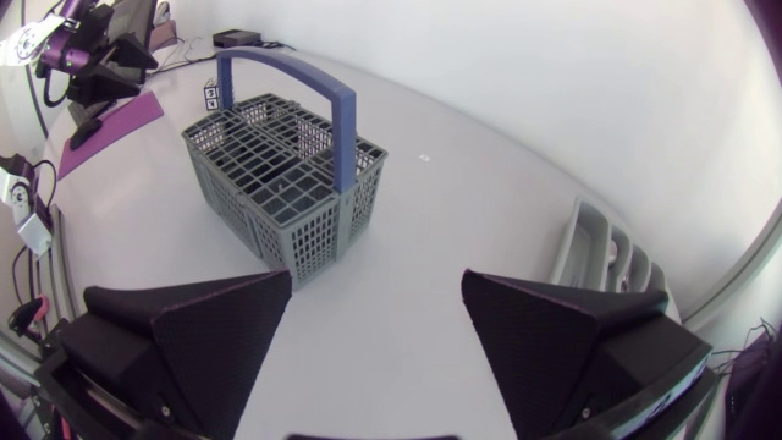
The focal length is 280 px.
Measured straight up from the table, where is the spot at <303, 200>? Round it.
It's 12 cm up.

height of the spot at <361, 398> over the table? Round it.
It's 0 cm up.

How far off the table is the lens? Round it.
It's 29 cm up.

